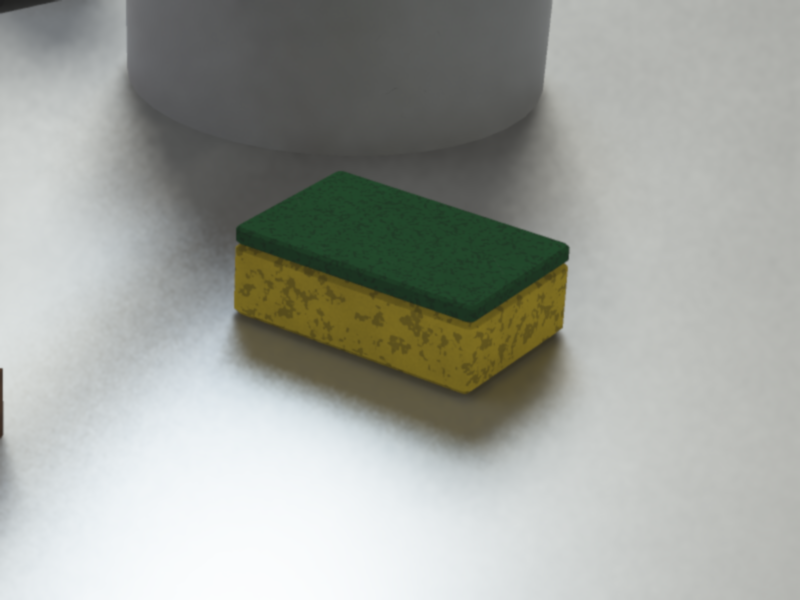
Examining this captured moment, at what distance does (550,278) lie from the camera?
950 millimetres

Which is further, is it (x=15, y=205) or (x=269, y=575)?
(x=15, y=205)

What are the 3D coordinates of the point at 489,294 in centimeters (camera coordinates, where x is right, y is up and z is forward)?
(2.8, 0.2, 91.9)

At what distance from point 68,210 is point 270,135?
0.093m

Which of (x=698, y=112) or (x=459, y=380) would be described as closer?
(x=459, y=380)

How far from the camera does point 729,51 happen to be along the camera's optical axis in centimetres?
120.5

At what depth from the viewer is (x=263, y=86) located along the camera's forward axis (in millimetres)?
1080

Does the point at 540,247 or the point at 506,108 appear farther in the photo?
the point at 506,108

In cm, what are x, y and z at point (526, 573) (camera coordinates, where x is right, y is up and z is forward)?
(3.6, -7.8, 83.3)

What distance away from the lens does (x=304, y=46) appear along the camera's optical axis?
1069 mm

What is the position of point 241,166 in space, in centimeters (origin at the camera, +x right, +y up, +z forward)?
(-5.8, 4.9, 107.6)

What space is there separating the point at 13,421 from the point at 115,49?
308 mm

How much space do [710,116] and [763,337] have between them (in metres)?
0.188

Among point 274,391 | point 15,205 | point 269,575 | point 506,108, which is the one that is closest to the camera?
point 269,575

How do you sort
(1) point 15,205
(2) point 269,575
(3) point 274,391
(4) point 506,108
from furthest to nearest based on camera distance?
(4) point 506,108 > (1) point 15,205 > (3) point 274,391 > (2) point 269,575

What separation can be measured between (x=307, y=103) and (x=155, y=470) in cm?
24.3

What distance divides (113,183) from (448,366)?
189mm

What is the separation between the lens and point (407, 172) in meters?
1.079

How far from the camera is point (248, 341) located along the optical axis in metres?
0.952

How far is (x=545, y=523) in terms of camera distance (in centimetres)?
85.8

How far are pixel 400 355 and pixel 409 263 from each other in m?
0.030

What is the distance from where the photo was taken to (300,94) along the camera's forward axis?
1.078 meters

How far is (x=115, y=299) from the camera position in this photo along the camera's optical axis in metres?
0.974
